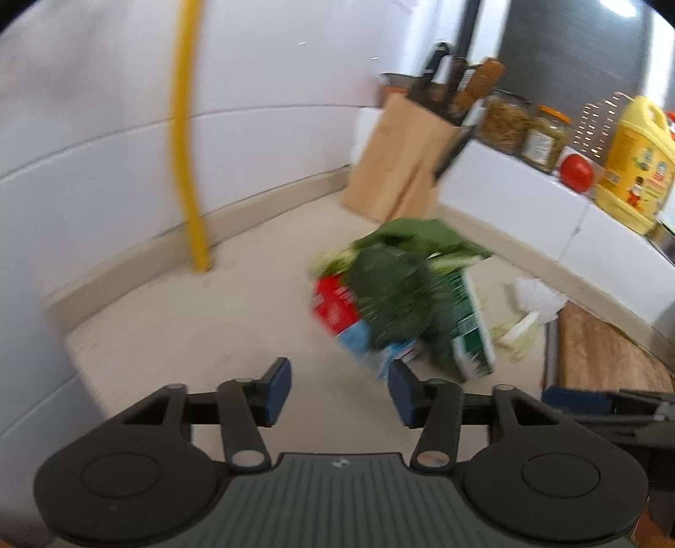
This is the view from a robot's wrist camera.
(1) Which has the larger depth value, the point at (x=247, y=143) or the point at (x=95, y=208)?
Solution: point at (x=247, y=143)
(2) Which is farther away in this picture, the point at (x=359, y=420) or the point at (x=295, y=197)?
Solution: point at (x=295, y=197)
(3) Tell me the distance from the viewpoint to the point at (x=326, y=95). (in centimetres) Digits only.
Solution: 43
(4) Depth of the point at (x=128, y=291) from the viewer (centimetres)? Digits only.
Solution: 29
